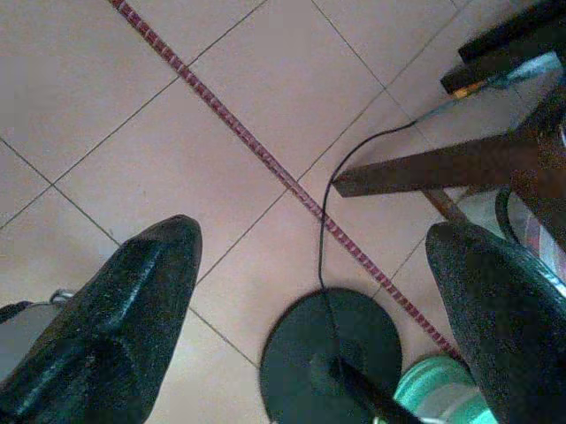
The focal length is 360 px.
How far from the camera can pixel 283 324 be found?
2.285 ft

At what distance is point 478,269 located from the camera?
77 mm

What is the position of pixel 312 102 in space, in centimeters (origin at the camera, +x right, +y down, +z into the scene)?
(6.1, -21.9, 73.7)

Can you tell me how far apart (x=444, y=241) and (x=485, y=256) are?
0.055 feet

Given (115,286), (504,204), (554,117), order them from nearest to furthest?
(115,286), (554,117), (504,204)

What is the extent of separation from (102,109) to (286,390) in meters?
0.62

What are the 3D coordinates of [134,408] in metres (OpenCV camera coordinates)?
(-0.027, 0.037, 0.066)

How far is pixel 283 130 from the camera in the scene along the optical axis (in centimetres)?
72.0

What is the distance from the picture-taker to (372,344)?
0.75 metres

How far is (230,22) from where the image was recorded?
0.68m

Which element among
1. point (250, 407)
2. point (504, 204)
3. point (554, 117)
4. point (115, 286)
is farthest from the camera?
point (250, 407)

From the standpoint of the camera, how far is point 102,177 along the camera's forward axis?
62.0 cm

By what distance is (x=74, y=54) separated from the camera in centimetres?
60.8

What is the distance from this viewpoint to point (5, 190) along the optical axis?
0.58 metres

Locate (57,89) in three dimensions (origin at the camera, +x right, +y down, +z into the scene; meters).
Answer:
(-0.380, -0.201, 0.599)

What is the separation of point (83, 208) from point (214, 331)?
321 millimetres

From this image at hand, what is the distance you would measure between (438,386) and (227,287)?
1.635ft

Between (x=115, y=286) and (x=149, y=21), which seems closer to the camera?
(x=115, y=286)

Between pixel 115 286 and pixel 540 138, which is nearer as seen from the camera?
pixel 115 286

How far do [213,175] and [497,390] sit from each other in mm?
639

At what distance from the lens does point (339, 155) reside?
747 mm

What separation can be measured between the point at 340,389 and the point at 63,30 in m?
0.83
